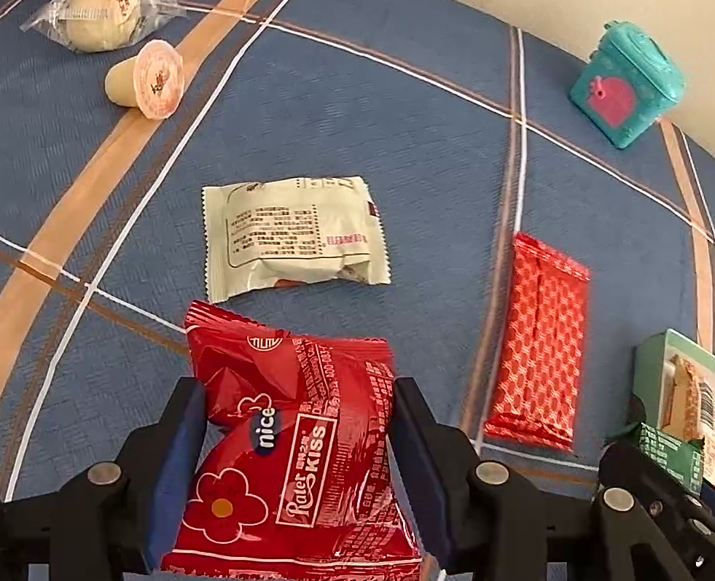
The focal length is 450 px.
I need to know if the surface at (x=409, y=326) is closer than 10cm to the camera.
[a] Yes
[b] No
b
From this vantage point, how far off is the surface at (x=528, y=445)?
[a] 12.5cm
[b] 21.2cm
b
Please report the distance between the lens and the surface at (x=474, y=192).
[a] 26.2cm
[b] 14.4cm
a
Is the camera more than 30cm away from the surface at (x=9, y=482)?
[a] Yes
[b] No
b
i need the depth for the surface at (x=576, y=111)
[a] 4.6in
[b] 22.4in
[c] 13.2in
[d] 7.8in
c
